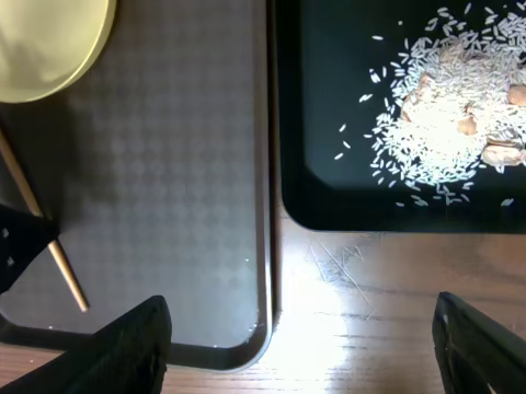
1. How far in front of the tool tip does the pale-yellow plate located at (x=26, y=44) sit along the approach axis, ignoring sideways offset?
about 24.1 centimetres
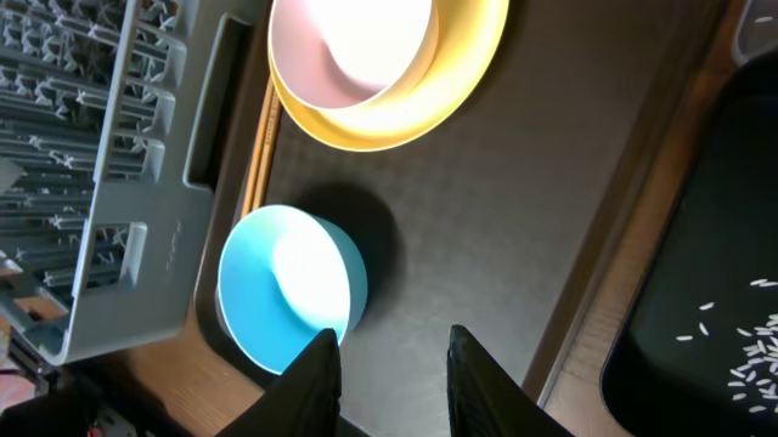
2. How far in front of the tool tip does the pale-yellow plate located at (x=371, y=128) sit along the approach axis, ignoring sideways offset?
about 21.5 centimetres
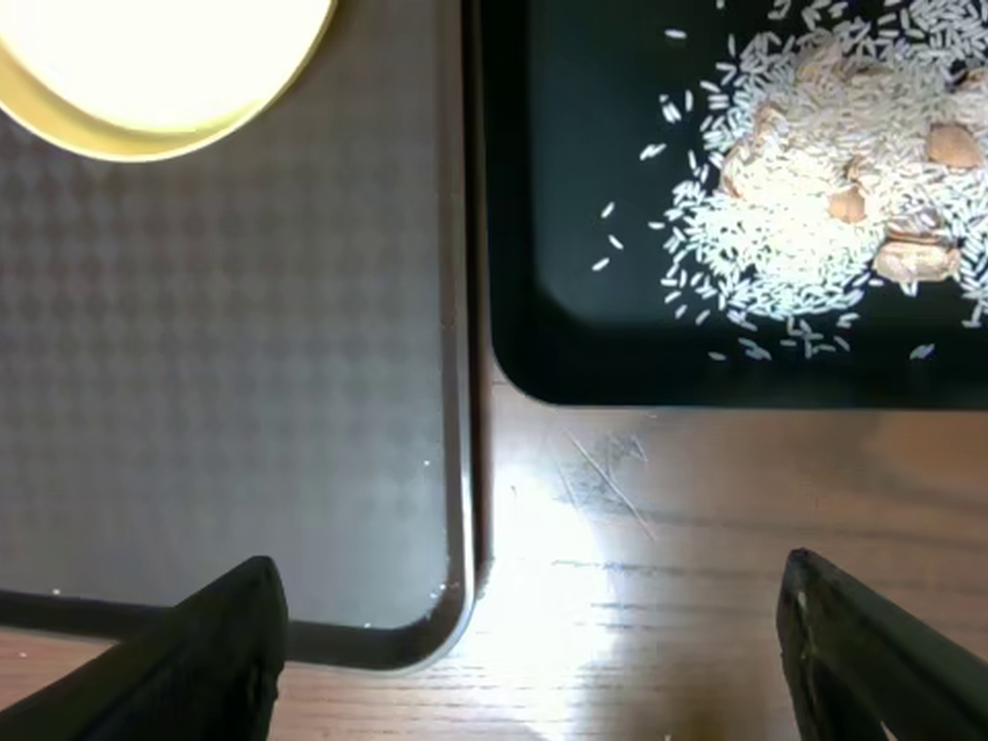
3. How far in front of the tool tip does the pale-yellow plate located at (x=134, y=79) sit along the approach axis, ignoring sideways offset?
about 22.5 centimetres
